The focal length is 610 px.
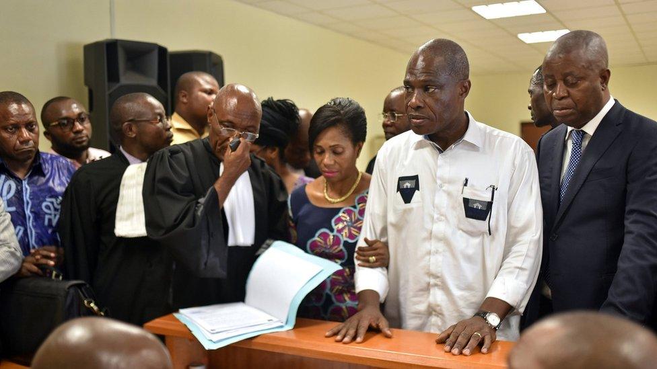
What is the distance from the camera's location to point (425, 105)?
1.98m

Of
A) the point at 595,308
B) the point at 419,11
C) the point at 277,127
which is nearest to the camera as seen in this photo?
the point at 595,308

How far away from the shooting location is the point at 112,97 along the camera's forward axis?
461 centimetres

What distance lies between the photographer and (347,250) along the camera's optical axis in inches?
89.8

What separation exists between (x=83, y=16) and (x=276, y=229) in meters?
3.46

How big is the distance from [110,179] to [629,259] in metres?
2.08

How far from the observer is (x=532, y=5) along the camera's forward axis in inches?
272

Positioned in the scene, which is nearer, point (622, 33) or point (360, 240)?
point (360, 240)

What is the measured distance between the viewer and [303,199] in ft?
8.03

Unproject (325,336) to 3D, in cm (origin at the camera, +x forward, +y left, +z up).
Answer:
(188, 1, -47)

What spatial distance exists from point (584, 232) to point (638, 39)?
810 cm

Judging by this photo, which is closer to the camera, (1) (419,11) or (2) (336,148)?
(2) (336,148)

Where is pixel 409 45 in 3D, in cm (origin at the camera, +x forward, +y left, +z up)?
(958, -128, 219)

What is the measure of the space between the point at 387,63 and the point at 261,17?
11.6ft

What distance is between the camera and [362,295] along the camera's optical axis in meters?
2.03

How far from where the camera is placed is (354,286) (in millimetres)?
2279

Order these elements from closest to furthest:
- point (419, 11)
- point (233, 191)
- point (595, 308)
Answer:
point (595, 308) → point (233, 191) → point (419, 11)

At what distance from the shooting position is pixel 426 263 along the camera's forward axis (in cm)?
205

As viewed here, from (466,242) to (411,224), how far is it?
0.64 feet

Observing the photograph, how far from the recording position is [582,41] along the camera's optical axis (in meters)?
1.96

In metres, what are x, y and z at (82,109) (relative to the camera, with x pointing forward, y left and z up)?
(3.50, 1.41, 0.43)

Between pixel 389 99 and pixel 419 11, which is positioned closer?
pixel 389 99

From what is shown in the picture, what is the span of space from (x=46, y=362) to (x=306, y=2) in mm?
6402
